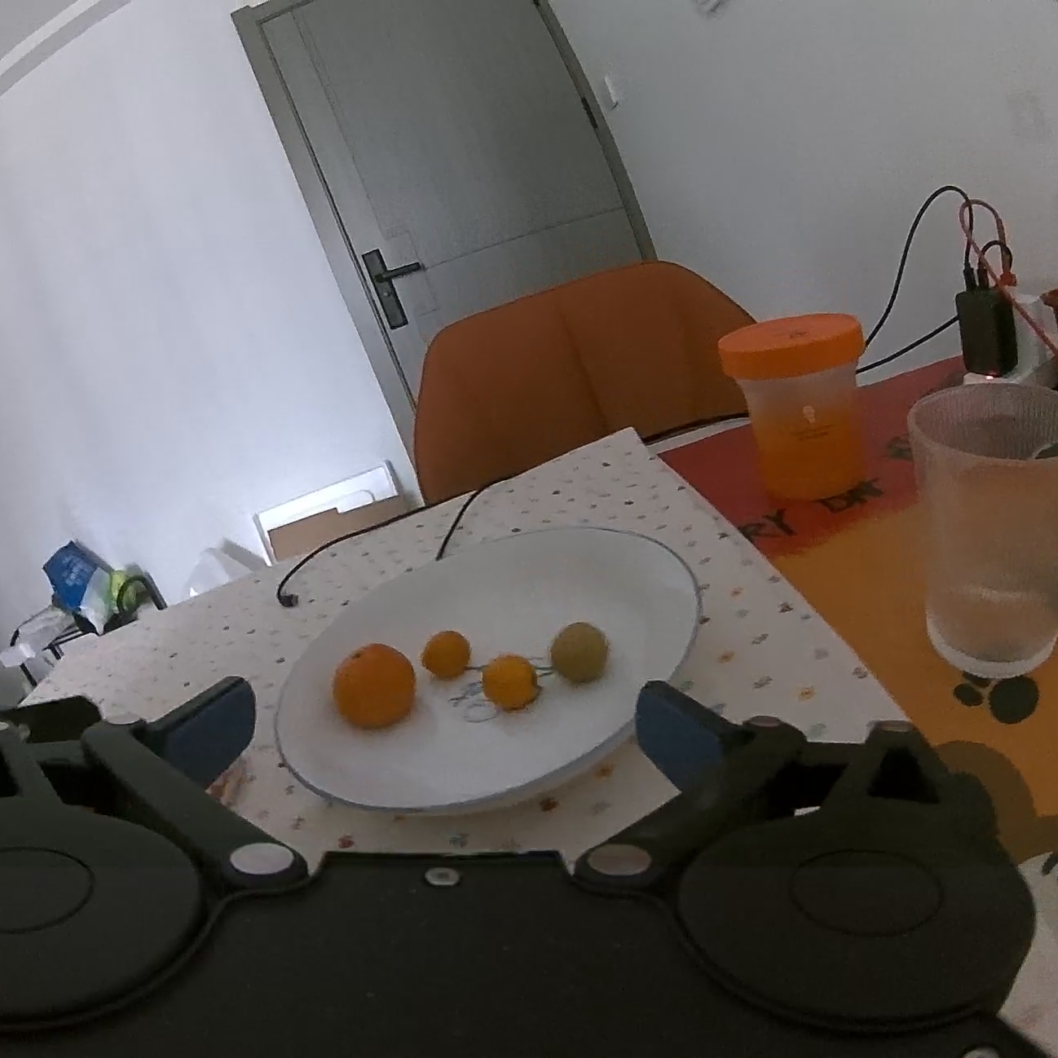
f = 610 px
What gripper opening do I need for the greenish fruit at 578,650 (inches)? A rough figure will do. Answer in JSON.
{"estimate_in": 1}

Farther one, the white plate at 662,588 or the orange-lidded cup at 802,408? Answer in JSON.
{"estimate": "orange-lidded cup"}

From where this photo was taken, how far away is the greenish fruit at 578,650 (inches)? A rough figure will do. Answer in JSON.
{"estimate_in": 10}

